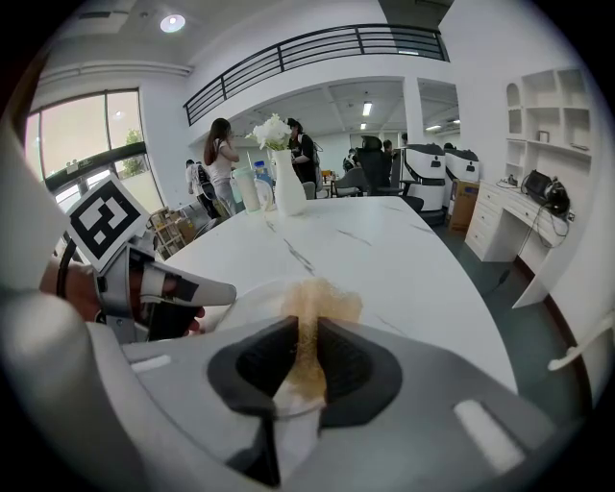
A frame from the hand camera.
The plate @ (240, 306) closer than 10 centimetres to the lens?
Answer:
No
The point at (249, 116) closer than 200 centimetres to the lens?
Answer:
No
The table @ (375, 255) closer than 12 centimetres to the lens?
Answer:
No
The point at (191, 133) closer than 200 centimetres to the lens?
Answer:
No
